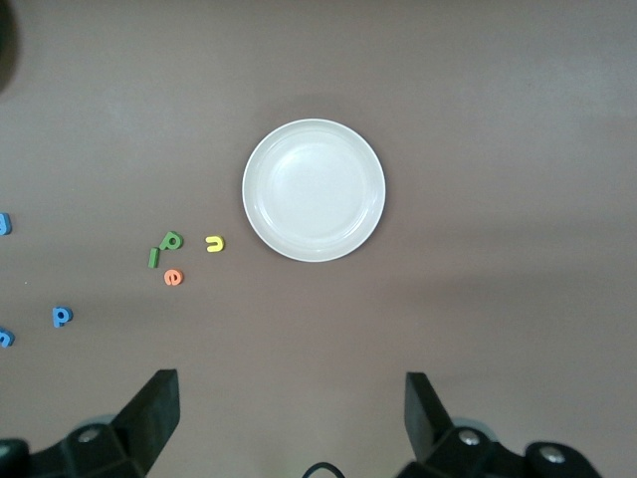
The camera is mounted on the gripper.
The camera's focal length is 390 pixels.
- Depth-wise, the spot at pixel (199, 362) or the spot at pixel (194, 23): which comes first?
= spot at pixel (194, 23)
